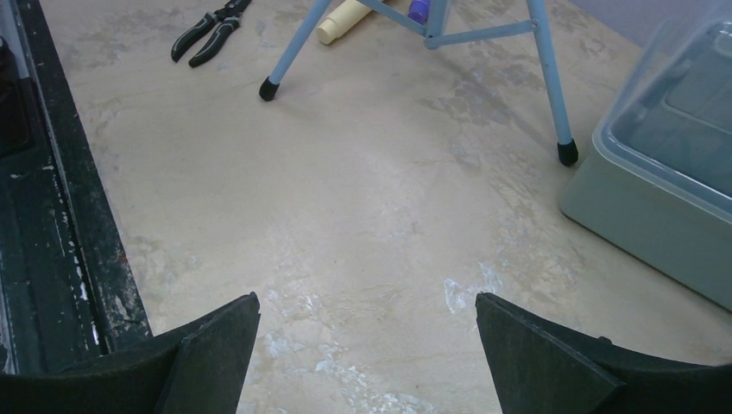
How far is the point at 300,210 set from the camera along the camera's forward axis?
39.0 centimetres

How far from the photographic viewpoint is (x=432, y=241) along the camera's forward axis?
37.3 centimetres

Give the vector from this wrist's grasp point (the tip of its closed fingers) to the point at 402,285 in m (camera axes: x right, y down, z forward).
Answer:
(0.030, 0.033, 0.203)

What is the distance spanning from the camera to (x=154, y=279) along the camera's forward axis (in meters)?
0.351

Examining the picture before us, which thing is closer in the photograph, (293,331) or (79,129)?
(293,331)

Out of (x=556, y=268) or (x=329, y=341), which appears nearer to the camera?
(x=329, y=341)

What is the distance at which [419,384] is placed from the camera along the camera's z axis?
0.307 metres

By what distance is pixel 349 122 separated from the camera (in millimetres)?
451

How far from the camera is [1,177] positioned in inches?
15.75

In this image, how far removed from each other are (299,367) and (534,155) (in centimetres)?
33.6

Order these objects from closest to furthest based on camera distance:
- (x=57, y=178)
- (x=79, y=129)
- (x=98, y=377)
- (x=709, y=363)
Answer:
(x=98, y=377)
(x=709, y=363)
(x=57, y=178)
(x=79, y=129)

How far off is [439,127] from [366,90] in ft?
0.356

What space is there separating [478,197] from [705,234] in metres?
0.187

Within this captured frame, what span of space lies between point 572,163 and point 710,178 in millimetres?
159

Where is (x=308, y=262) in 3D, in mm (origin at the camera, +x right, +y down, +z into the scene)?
(-61, 49, 360)

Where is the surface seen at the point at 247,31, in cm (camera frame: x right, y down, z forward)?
(-18.2, -26.1, 53.9)

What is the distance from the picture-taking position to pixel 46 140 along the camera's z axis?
431 mm

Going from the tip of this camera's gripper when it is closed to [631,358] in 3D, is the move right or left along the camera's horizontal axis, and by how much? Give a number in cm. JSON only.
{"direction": "right", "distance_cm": 5.5}

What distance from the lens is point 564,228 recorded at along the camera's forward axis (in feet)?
1.249

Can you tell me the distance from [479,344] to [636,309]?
15.2cm

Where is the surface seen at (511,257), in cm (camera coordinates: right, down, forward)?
(13.5, 4.5, 36.4)

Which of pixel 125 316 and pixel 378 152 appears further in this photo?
pixel 378 152

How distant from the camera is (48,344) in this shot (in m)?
0.315

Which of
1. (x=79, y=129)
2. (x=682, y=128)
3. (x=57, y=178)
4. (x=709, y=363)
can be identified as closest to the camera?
(x=682, y=128)

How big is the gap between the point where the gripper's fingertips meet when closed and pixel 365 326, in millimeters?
196

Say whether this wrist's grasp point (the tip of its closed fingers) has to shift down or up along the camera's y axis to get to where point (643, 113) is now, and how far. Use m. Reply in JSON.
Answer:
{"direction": "up", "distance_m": 0.108}

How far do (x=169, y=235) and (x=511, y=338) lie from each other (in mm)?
360
